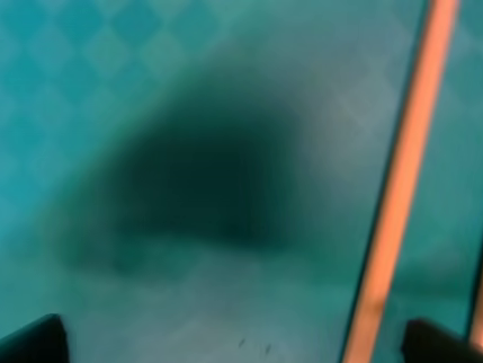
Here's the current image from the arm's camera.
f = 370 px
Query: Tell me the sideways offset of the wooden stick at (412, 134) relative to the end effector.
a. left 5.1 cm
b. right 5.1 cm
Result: b
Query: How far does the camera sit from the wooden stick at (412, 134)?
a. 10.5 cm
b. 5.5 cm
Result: a
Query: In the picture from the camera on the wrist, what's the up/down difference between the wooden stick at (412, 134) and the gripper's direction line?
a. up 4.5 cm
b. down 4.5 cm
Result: a
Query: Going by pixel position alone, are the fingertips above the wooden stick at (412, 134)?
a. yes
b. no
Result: b
